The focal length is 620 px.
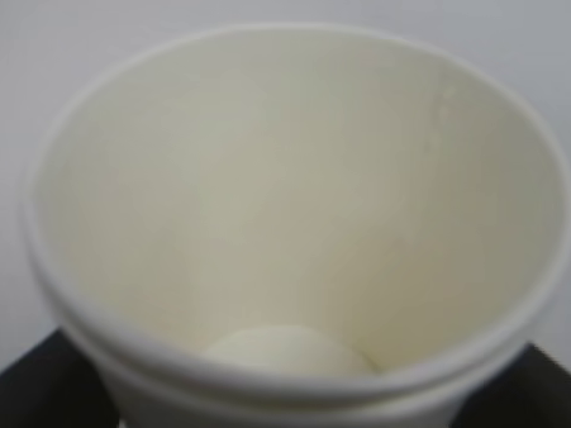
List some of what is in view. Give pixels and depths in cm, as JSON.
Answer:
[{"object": "cup", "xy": [294, 207], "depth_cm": 13.4}]

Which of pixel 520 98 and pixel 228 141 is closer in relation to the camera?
pixel 228 141

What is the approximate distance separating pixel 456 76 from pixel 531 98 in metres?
0.16

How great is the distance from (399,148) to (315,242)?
0.03m

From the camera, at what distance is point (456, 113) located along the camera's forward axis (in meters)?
0.11

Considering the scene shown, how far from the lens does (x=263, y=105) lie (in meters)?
0.12

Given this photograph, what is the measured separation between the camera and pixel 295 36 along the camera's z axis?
11.2 cm

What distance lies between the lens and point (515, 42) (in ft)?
0.94

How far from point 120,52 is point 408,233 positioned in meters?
0.19

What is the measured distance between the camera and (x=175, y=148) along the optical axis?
0.11m

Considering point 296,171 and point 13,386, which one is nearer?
point 13,386

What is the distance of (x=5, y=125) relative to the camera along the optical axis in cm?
22.4

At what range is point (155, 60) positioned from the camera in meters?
0.10

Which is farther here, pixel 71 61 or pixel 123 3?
pixel 123 3

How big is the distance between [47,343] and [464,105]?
7.7 cm

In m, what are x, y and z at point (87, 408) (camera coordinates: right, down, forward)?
(-0.031, 0.030, 0.101)

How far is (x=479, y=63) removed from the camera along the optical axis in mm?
270

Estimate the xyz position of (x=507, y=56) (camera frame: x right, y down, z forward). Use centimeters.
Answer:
(9.9, -7.0, 27.5)
